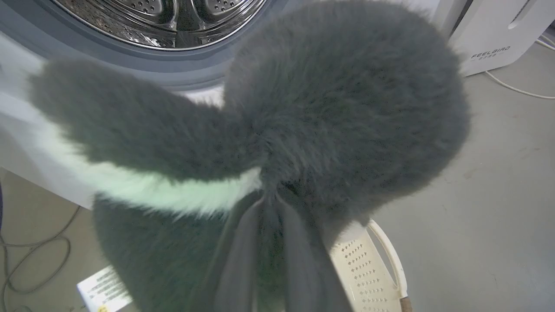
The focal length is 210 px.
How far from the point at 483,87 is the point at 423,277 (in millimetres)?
657

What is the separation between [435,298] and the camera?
0.369 metres

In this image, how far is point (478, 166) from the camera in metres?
0.508

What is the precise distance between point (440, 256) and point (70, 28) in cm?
68.4

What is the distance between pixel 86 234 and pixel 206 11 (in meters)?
0.590

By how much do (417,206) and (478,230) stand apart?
12.1 centimetres

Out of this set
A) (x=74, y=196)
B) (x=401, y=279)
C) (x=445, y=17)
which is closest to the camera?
(x=401, y=279)

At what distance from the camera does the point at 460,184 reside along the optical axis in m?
0.486

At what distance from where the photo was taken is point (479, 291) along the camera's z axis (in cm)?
36.4

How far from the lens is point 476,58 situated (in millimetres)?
608

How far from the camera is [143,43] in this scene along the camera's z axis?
29.9cm

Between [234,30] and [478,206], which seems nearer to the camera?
[234,30]

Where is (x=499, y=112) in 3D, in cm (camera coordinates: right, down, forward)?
(66.5, -11.6, 59.6)

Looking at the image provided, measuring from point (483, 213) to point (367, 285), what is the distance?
1.106ft

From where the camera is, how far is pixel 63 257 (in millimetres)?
481

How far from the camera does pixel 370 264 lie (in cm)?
32.1

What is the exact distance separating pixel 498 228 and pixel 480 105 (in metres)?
0.398

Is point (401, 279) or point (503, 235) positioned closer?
point (401, 279)

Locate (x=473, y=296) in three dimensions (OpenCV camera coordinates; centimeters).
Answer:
(36.1, 26.4, 36.2)

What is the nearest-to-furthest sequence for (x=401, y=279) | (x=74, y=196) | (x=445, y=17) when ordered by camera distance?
(x=401, y=279) < (x=74, y=196) < (x=445, y=17)

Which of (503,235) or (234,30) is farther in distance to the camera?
(503,235)

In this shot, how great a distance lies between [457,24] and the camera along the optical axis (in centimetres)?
51.5

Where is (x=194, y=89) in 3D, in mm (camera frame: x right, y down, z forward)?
(-108, -84, 284)
